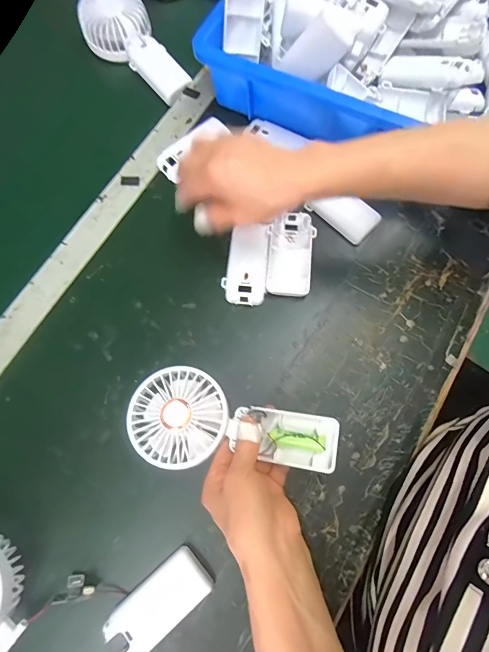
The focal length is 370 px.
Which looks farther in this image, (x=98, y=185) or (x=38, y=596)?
(x=98, y=185)

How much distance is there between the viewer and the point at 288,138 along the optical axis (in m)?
0.443

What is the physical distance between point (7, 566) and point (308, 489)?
10.43 inches

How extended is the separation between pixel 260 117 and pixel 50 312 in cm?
32.6

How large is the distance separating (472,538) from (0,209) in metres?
0.728

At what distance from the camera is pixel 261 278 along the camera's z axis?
0.388 metres

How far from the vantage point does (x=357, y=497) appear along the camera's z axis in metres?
0.337

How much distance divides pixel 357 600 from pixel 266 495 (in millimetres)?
167

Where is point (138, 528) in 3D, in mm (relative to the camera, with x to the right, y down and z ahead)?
(-98, 189, 344)

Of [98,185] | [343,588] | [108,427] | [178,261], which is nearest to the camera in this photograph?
[343,588]

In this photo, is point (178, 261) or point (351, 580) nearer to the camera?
point (351, 580)

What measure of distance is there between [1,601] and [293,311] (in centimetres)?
35.0

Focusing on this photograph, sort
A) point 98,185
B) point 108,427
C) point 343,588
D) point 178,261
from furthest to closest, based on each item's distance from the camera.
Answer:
point 98,185 > point 178,261 > point 108,427 > point 343,588

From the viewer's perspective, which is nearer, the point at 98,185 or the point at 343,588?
the point at 343,588

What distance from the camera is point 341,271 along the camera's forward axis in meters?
0.397

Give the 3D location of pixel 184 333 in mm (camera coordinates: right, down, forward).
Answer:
(-62, 8, 388)

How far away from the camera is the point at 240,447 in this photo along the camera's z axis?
299 mm

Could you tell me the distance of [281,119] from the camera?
0.430 meters

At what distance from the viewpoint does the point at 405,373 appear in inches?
14.45

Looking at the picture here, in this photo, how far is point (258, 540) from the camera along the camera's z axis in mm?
257

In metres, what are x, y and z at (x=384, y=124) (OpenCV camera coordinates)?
(0.140, -0.200, 0.368)

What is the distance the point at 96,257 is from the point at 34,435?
0.195 m

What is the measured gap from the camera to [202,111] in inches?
18.78
